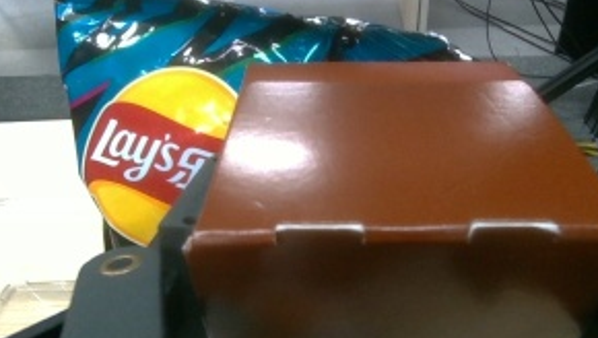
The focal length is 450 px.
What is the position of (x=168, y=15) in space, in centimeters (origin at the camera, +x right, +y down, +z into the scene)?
(-4.1, -4.8, 14.1)

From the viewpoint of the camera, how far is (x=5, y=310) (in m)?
0.295

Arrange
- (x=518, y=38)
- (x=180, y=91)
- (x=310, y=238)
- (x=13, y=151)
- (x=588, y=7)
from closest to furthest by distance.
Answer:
(x=310, y=238)
(x=180, y=91)
(x=13, y=151)
(x=588, y=7)
(x=518, y=38)

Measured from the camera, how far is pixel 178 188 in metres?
0.131

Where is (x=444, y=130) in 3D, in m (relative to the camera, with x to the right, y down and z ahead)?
(0.026, -0.007, 0.078)

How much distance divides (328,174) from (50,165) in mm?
379

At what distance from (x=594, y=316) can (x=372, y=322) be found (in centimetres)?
3.8

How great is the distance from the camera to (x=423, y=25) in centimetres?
148.1

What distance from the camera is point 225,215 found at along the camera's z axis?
2.54 inches

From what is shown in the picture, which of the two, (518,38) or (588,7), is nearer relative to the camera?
(588,7)

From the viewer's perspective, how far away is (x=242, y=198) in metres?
0.067

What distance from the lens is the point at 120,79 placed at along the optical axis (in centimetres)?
13.7

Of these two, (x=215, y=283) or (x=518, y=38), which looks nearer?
(x=215, y=283)

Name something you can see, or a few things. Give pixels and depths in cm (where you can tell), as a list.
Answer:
- jaw-clamped brown box [403, 211]: 6.3 cm
- chip bag [149, 77]

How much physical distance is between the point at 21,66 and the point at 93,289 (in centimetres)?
198.4

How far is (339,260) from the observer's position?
0.207ft

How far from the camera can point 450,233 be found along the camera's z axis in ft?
0.199

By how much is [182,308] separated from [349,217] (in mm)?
35
